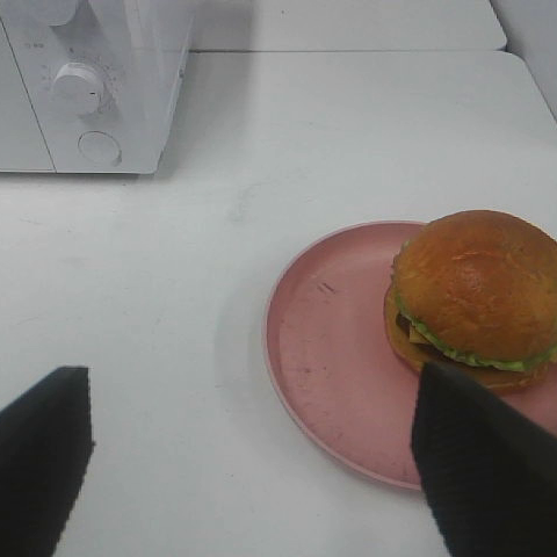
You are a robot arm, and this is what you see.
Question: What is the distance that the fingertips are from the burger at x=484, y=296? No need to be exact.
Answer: Approx. 25 centimetres.

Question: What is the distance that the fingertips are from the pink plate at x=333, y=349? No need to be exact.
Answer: Approx. 30 centimetres.

